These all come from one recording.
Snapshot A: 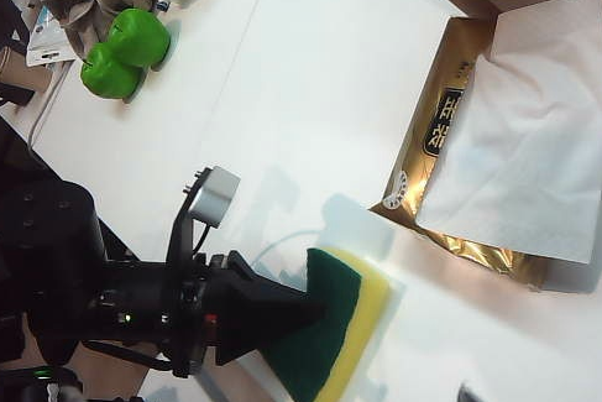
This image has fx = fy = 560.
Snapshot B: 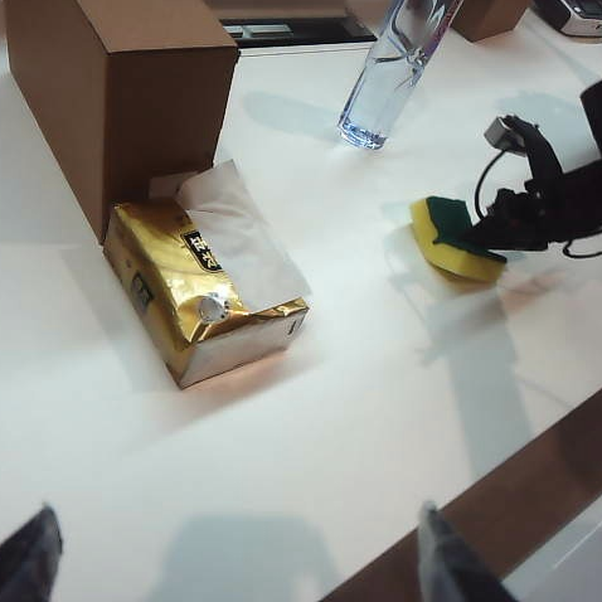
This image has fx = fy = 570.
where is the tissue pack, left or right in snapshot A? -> right
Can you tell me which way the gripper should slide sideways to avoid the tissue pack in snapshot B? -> right
